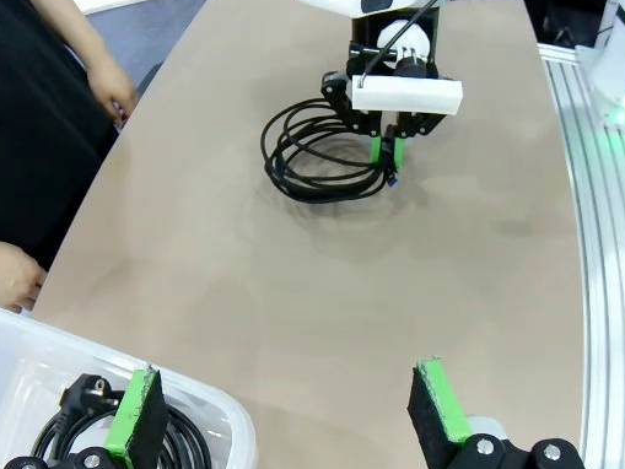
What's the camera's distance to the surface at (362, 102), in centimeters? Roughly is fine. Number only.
30

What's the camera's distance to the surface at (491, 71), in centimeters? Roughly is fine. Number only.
56

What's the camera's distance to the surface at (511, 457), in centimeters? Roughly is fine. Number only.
9

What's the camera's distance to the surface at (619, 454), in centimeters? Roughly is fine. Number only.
41

